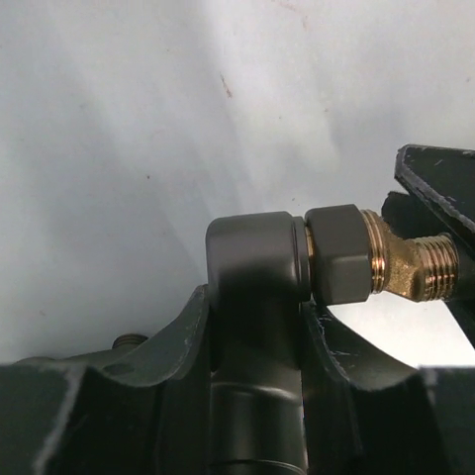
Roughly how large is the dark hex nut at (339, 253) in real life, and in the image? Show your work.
Actual size ≈ 2.8 cm
Edge pixels: (335, 207), (345, 302)
Apparent size = √((345 − 335)² + (302 − 207)²) = 96 px
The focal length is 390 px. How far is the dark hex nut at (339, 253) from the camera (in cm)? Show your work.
Depth = focal length × actual size / apparent size = 390 × 2.8 / 96 = 11.4 cm
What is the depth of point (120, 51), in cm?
14.1
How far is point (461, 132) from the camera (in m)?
0.192
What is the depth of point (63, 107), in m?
0.143
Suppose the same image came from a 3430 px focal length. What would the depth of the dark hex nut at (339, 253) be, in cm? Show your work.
Depth = focal length × actual size / apparent size = 3430 × 2.8 / 96 = 100.0 cm
